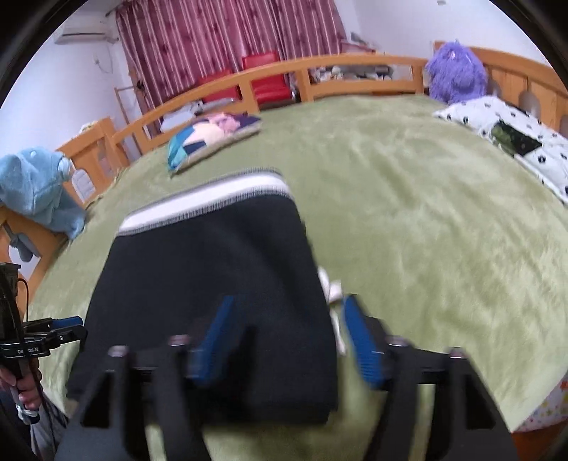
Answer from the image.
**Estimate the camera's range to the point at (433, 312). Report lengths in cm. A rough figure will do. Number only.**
16

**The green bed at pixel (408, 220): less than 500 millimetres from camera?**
yes

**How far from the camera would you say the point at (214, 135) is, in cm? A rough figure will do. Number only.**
62

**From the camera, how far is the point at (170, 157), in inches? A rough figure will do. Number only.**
24

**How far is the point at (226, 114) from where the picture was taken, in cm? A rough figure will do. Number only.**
71

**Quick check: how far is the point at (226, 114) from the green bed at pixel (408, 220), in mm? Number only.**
757

